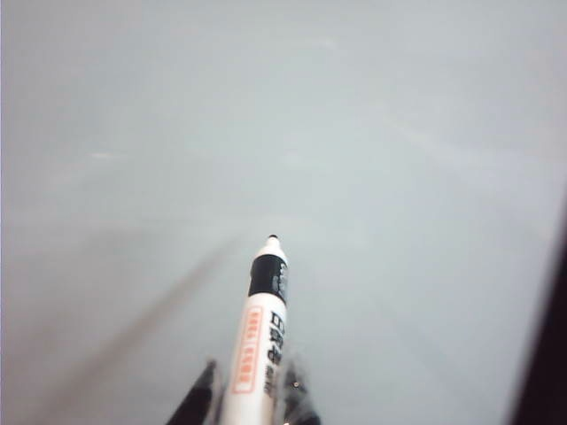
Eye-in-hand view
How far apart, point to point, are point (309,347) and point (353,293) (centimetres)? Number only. 5.1
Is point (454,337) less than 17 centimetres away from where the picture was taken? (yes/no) No.
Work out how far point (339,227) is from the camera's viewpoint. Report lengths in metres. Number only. 0.244
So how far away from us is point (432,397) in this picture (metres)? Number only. 0.281
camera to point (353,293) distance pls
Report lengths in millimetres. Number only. 259
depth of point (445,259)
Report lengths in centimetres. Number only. 24.7
